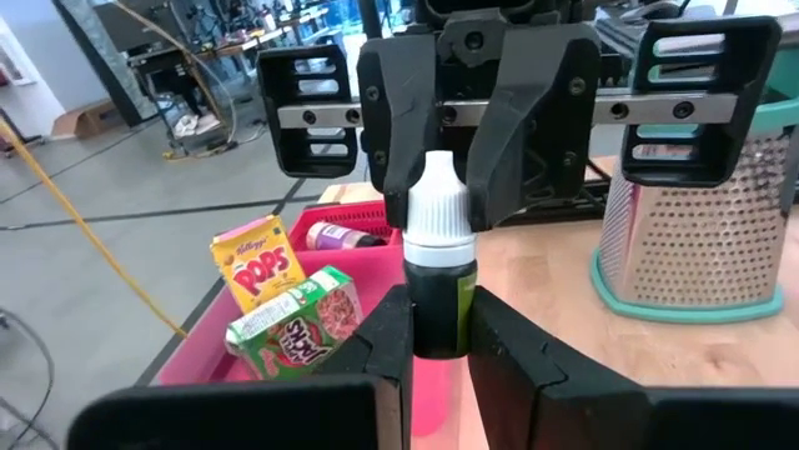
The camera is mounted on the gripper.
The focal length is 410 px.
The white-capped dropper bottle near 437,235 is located 26 millimetres from the end effector's fingertips.
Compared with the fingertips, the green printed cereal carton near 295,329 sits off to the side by 112 millimetres left.
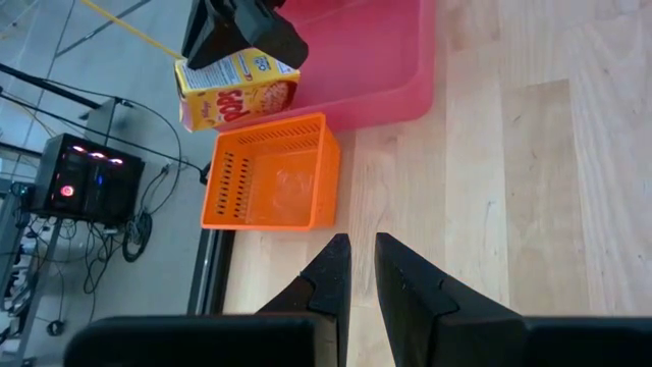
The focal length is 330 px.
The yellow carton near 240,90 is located 269 millimetres from the end effector's fingertips.
